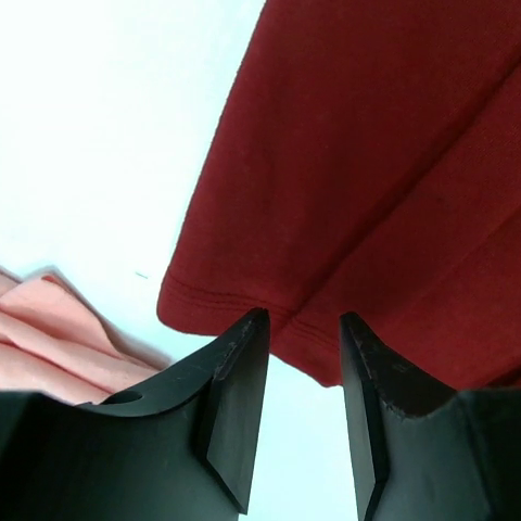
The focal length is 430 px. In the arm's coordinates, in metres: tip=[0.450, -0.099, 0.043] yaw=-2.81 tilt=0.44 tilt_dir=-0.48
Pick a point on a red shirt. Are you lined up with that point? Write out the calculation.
Red shirt: pixel (436, 168)
Going straight down, the gripper lands at: (315, 287)
Gap right in the image ~ 0.038 m
Gap up in the image ~ 0.051 m
Image right, in the arm's axes = (cos(yaw), sin(yaw)) = (cos(-2.81), sin(-2.81)) = (-0.946, -0.326)
Image up, in the arm's axes = (-sin(yaw), cos(yaw)) = (0.326, -0.946)
Move = gap right * image right + gap up * image up = 0.038 * (-0.946, -0.326) + 0.051 * (0.326, -0.946) = (-0.019, -0.061) m
Target = tip + move = (0.450, -0.099) + (-0.019, -0.061) = (0.431, -0.160) m
Length of the move = sqrt((-0.019)**2 + (-0.061)**2) = 0.064 m
Lined up (within 0.02 m)? 0.064 >= 0.02, so no
